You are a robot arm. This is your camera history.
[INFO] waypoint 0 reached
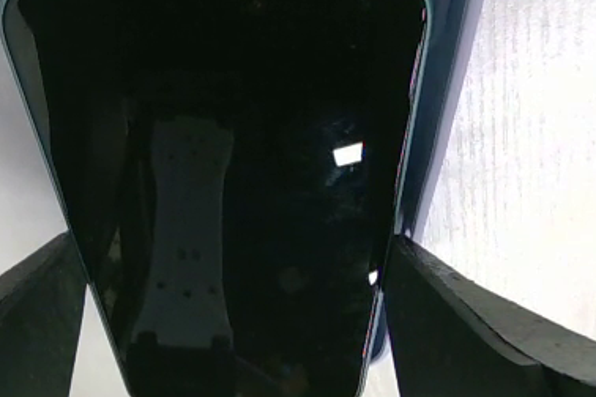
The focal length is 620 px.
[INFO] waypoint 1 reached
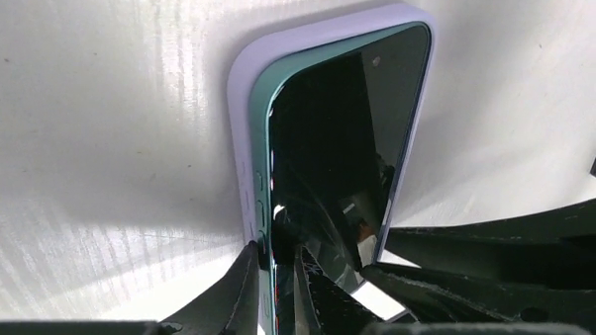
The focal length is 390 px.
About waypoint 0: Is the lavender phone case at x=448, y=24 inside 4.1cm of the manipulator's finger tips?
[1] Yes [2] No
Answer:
[2]
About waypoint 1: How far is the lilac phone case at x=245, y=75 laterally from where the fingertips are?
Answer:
0.6cm left.
